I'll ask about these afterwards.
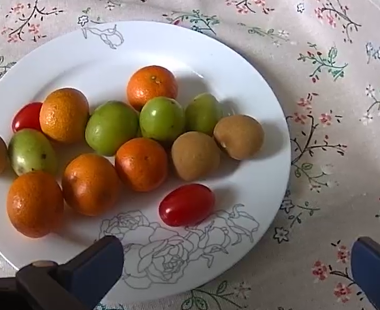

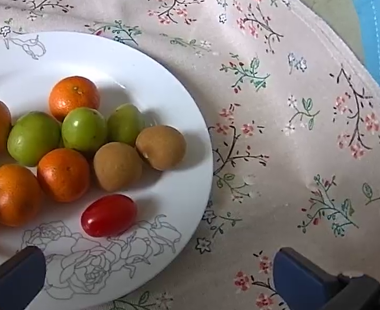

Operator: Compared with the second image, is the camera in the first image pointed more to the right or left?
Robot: left
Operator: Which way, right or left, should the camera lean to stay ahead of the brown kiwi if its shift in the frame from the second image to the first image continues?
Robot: right
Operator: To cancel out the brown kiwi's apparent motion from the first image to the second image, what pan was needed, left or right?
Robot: left
